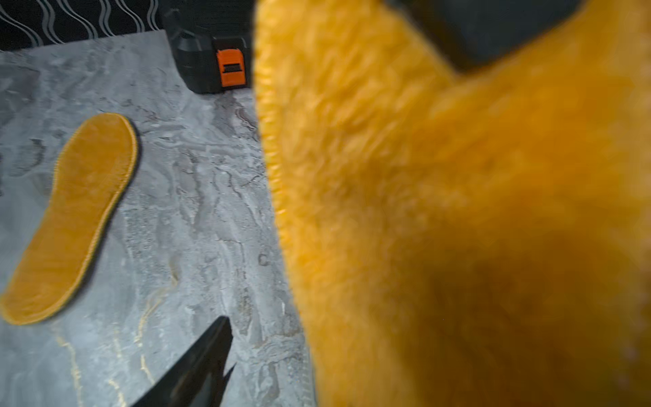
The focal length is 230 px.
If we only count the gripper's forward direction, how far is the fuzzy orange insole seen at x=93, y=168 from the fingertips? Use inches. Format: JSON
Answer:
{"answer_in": 7.6}
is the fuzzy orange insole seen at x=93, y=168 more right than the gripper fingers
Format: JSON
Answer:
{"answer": false}
